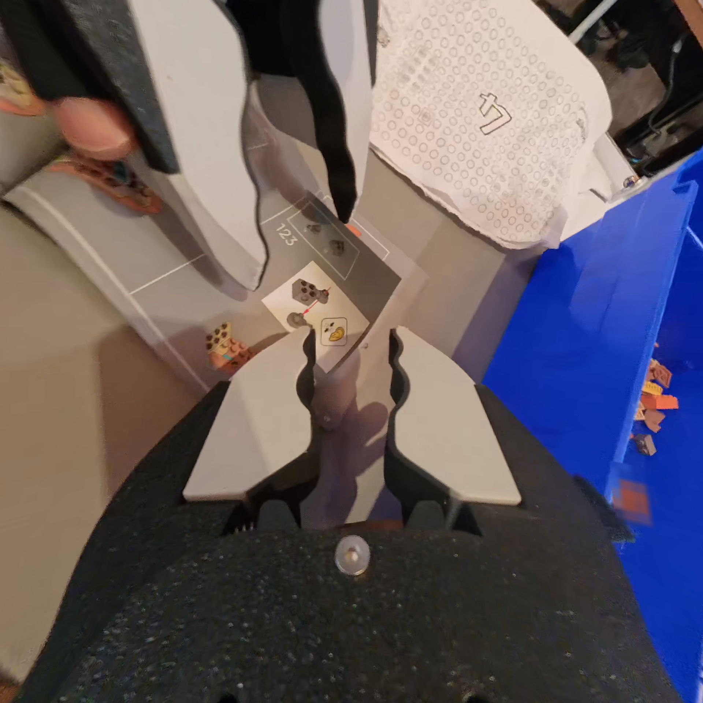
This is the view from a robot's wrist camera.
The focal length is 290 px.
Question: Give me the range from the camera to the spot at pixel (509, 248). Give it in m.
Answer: 0.232 metres

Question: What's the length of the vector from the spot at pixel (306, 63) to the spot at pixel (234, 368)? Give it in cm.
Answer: 13.3 centimetres

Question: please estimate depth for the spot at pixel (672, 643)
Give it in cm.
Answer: 19.4 centimetres

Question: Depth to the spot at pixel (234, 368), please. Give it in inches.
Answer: 6.2 inches

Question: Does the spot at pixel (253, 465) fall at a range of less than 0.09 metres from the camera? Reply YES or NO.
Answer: YES

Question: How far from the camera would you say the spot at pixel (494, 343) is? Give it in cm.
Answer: 22.5 centimetres

